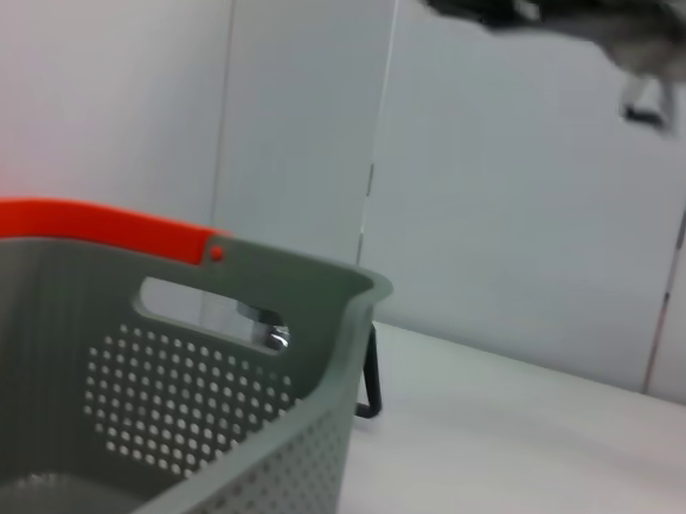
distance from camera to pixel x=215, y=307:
683 millimetres
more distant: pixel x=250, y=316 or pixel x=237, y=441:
pixel x=250, y=316
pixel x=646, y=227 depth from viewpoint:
867 millimetres
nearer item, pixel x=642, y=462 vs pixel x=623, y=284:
pixel x=642, y=462
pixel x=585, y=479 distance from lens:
627 millimetres
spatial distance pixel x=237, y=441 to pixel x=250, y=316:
169 millimetres
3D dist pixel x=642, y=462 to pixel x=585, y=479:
87 millimetres
